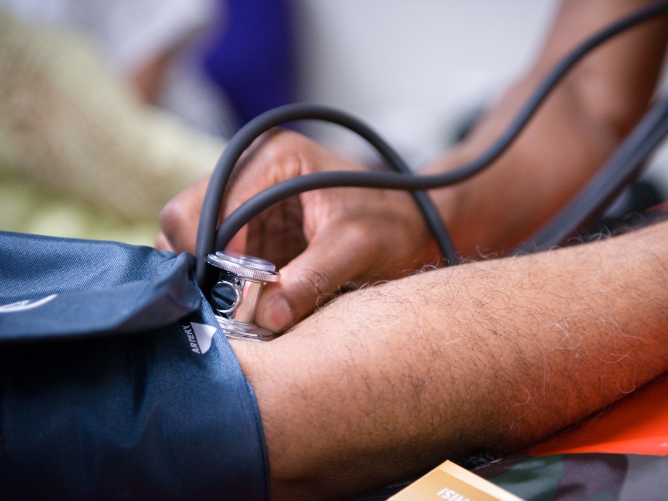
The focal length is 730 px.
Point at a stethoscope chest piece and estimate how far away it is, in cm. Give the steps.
Location: (239, 293)
Edges: (236, 252), (244, 339)
Apparent size = √((244 - 236)² + (339 - 252)²) = 87 px
Actual size ≈ 3.8 cm
Depth = focal length · actual size / apparent size = 730 · 3.8 / 87 = 31.9 cm
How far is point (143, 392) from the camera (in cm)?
27.9
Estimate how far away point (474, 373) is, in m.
0.308
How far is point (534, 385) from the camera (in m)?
0.317
